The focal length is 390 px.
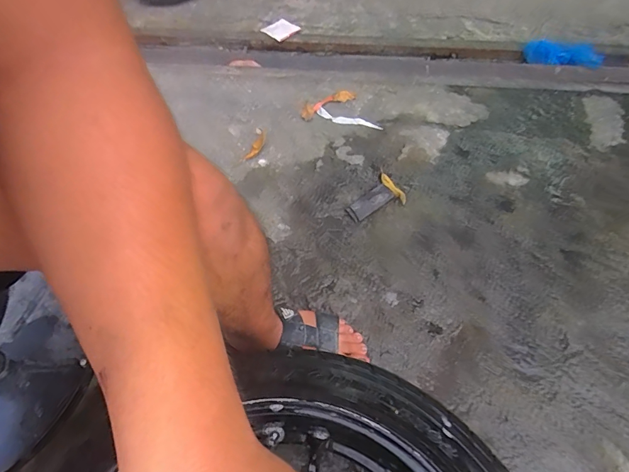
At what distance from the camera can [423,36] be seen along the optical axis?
1.40m

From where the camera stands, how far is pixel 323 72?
125.0 cm

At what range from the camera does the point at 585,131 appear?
1056 mm

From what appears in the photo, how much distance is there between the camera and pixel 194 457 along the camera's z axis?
146 millimetres

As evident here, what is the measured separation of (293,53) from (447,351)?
3.701 feet

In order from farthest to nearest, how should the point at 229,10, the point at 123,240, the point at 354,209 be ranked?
the point at 229,10
the point at 354,209
the point at 123,240

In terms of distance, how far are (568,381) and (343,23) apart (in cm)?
135.3

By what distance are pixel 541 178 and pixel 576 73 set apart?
55.7cm

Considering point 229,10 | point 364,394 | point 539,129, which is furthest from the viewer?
point 229,10

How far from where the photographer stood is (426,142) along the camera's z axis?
101.4 centimetres

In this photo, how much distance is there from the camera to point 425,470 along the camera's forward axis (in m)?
0.41

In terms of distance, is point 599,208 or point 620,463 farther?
point 599,208

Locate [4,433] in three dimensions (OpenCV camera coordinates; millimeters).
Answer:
(-470, 299, 592)

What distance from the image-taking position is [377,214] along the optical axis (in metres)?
0.89

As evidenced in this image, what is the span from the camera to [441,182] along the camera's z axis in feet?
3.10

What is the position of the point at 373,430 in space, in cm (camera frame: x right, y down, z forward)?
(6.6, 21.6, 43.4)

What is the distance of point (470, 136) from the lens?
103.3 centimetres

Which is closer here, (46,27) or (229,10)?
(46,27)

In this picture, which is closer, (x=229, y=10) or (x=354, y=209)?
(x=354, y=209)

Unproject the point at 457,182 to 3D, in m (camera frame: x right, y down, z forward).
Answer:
(0.347, -0.129, 0.947)

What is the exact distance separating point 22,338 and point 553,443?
89.7cm

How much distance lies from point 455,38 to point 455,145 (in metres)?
0.60

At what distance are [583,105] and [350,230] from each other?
2.677ft
